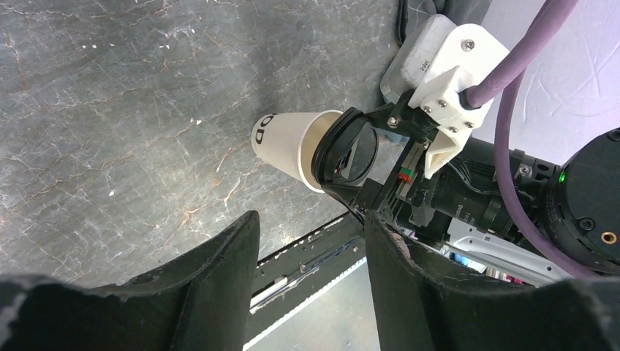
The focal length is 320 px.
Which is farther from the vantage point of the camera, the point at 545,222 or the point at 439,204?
the point at 439,204

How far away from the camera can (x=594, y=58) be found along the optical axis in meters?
0.587

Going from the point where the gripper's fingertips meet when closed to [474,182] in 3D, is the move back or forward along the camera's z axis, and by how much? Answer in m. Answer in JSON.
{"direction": "forward", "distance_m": 0.044}

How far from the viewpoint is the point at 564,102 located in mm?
641

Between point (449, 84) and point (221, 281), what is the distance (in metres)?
0.104

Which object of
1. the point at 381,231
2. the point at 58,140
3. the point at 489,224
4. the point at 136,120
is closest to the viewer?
the point at 381,231

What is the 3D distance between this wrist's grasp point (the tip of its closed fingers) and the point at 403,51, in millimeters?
94

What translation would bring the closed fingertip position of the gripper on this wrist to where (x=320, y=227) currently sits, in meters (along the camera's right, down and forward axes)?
(0.011, 0.065, 0.377)

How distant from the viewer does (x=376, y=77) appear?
530 millimetres

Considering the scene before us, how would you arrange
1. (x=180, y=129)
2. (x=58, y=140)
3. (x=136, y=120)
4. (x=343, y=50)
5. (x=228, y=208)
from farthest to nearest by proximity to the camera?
(x=343, y=50), (x=228, y=208), (x=180, y=129), (x=136, y=120), (x=58, y=140)

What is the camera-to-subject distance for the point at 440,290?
2.37 inches

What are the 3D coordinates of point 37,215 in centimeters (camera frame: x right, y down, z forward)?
(-23.8, 3.3, 26.9)

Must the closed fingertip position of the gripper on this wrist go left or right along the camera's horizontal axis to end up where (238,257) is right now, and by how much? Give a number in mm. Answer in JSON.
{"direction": "left", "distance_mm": 24}

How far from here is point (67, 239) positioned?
28.7 centimetres

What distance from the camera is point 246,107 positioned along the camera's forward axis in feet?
1.245

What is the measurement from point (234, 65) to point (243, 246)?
293 mm

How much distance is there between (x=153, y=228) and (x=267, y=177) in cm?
15.1

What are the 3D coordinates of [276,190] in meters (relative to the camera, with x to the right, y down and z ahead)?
(-0.054, 0.019, 0.440)

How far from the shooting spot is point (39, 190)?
0.266m

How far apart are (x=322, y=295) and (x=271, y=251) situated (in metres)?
0.166

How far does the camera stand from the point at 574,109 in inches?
24.87

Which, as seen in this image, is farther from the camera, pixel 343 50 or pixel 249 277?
pixel 343 50

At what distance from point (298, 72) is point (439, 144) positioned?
0.979ft

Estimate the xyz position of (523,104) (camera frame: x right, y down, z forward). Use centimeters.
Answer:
(46.3, -16.0, 69.4)

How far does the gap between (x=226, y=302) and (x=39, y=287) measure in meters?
0.063

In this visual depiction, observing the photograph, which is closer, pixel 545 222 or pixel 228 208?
pixel 545 222

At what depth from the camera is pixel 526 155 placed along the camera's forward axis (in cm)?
19.1
